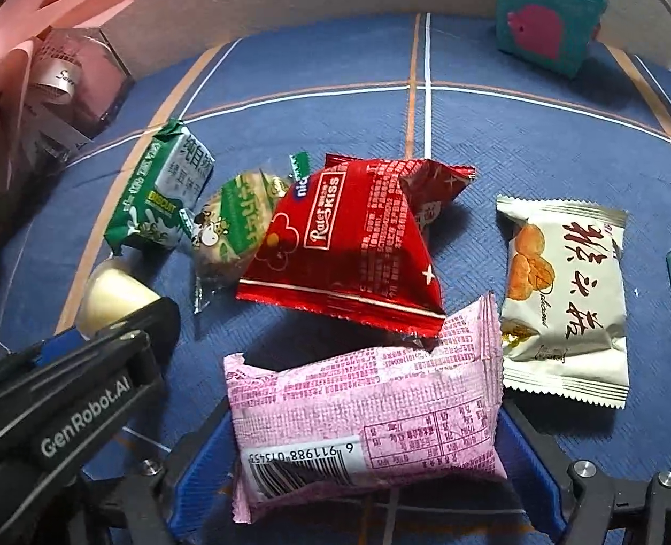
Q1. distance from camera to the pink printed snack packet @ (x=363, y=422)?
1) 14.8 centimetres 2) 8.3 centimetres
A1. 2

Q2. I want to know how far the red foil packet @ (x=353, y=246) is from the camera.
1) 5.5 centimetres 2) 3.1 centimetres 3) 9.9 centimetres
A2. 3

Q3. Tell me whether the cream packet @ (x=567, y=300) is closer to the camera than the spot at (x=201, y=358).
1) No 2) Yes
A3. 2

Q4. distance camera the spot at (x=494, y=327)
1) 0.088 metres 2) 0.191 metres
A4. 1

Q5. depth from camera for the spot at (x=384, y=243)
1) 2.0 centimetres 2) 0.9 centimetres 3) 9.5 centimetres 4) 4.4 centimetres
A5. 3

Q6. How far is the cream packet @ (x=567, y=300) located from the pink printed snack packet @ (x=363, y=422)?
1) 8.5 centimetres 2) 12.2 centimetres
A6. 1

